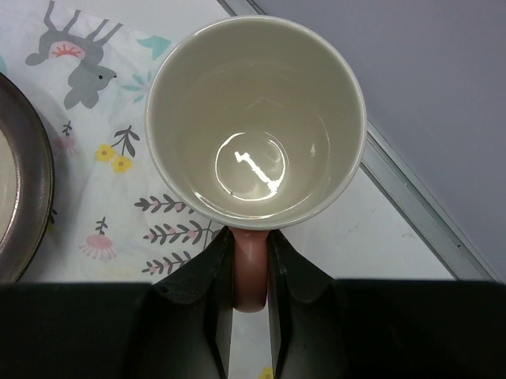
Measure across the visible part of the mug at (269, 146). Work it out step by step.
Physical size ≈ 7.3 cm
Opposite edges: (179, 197), (362, 95)
Size in the image = √((362 − 179)² + (197 − 95)²) = 210 px
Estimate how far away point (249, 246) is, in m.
0.116
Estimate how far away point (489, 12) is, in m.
0.168
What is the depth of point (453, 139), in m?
0.230
